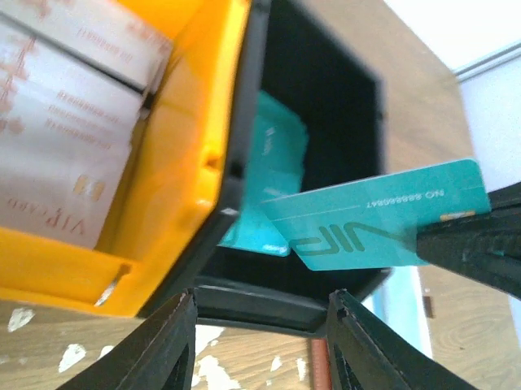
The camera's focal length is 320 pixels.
Is the teal card at (361, 223) neither left of the centre nor in the exact middle of the photo?
Answer:
yes
Would someone who claims the teal card at (361, 223) lies right of the image centre be mistaken?
Answer:
no
